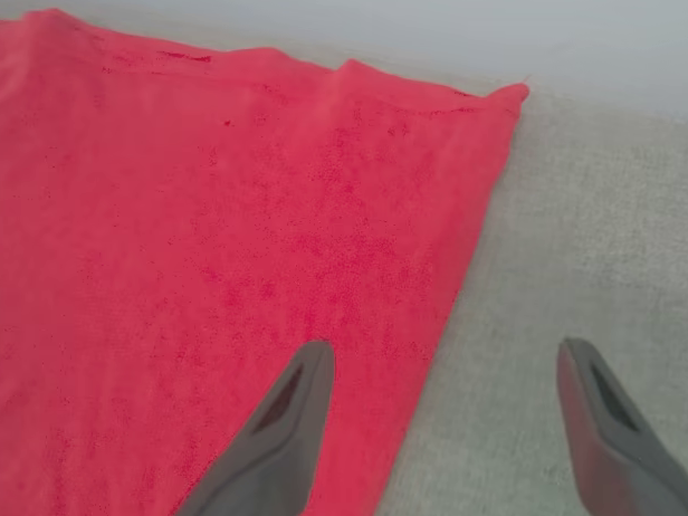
Q: Given pixel (273, 356) and pixel (352, 1), return the one farther from the camera. Reply in plain English.
A: Pixel (352, 1) is the more distant one.
Q: Quick one: depth of pixel (681, 417)? Reply in plain English.
A: 18.5 centimeters, roughly.
Q: What's the distance to the shirt located at (110, 249) from the camera position? Reply in plain English.
A: Close to 25.6 centimeters.
